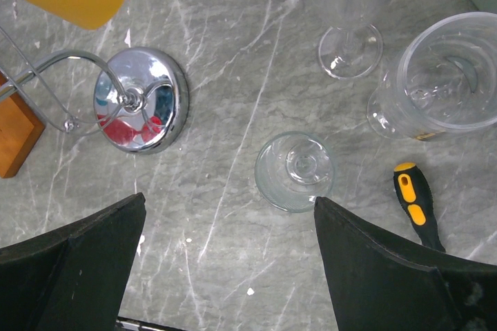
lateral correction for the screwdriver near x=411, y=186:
right
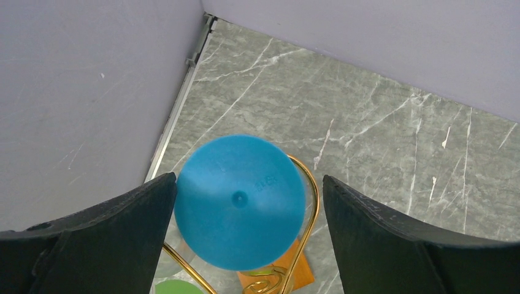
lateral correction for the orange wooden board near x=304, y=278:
right
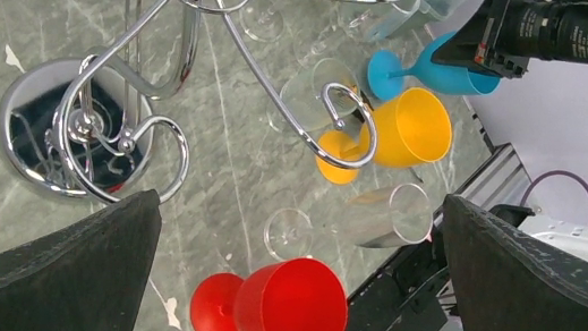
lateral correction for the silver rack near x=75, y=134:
left
